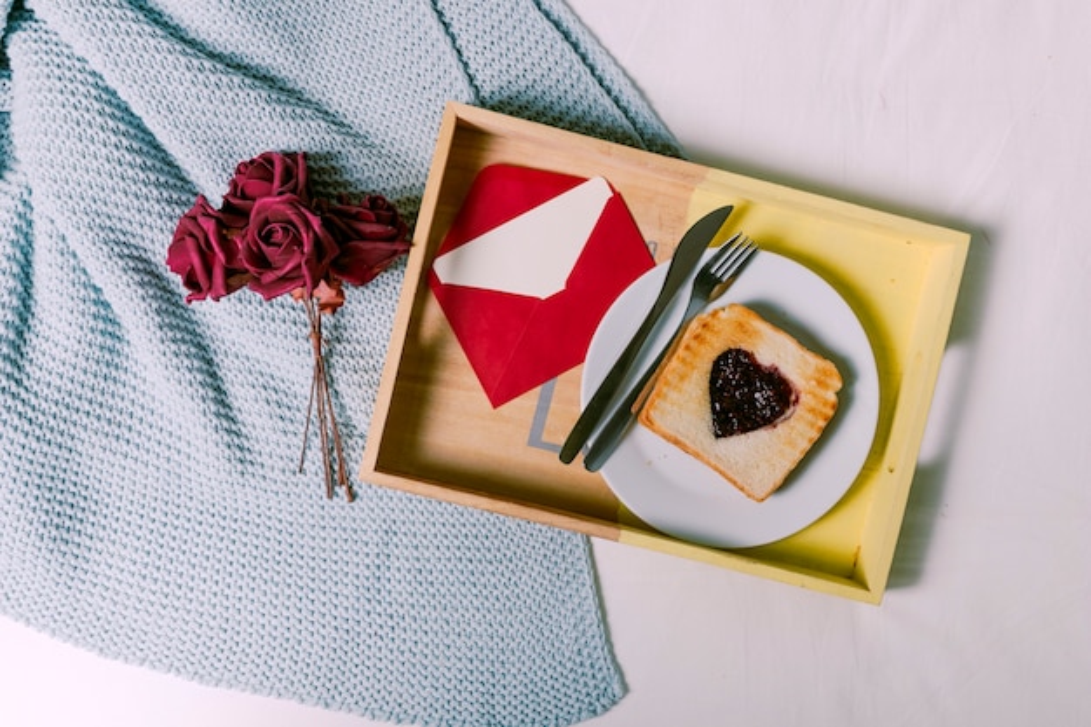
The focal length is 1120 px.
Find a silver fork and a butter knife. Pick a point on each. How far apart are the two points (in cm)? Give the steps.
Silver fork: pixel (694, 305), depth ≈ 81.1 cm
Butter knife: pixel (645, 328), depth ≈ 80.4 cm
Offset across the image ≈ 4.0 cm
Depth offset = 81.1 - 80.4 = 0.7 cm
Straight-line distance = sqrt(offset across the image^2 + depth offset^2) = sqrt(4.0^2 + 0.7^2) = 4.1 cm
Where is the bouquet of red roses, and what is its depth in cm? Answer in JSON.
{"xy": [290, 260], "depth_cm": 75.5}
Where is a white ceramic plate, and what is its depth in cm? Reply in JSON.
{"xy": [694, 482], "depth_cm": 81.6}
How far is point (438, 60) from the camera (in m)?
0.861
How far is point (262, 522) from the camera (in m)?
0.882
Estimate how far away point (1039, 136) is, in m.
0.882
